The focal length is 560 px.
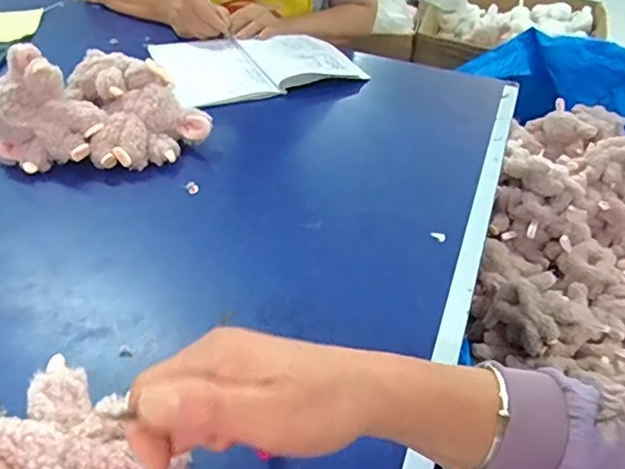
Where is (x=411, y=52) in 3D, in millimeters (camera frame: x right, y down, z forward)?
(266, -487, 1505)

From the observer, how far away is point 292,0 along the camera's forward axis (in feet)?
3.136

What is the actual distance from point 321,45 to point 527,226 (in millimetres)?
476

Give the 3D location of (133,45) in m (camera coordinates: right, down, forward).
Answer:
(-0.261, -0.276, 0.821)

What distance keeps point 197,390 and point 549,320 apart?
774 mm

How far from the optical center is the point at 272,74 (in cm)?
74.9

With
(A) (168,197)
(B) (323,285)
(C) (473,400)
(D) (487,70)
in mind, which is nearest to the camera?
(C) (473,400)

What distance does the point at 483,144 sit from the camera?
2.183 feet

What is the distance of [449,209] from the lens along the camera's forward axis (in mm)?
564

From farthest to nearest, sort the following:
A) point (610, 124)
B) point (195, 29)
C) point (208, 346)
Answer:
point (610, 124) → point (195, 29) → point (208, 346)

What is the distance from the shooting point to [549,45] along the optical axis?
1265 mm

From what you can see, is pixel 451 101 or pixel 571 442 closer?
pixel 571 442

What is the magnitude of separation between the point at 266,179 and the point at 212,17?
13.97 inches

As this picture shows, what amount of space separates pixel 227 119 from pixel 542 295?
0.575 metres

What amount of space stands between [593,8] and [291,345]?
1.739m

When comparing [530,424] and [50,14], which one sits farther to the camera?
[50,14]

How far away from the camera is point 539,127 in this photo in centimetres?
114.4

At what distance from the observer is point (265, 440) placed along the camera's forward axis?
250 millimetres

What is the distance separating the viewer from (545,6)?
1684 mm

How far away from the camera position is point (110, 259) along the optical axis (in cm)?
50.1

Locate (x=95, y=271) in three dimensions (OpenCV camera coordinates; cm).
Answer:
(-18.9, 3.2, 49.0)

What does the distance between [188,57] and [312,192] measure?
1.178 feet

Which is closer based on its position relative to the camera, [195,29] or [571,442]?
[571,442]
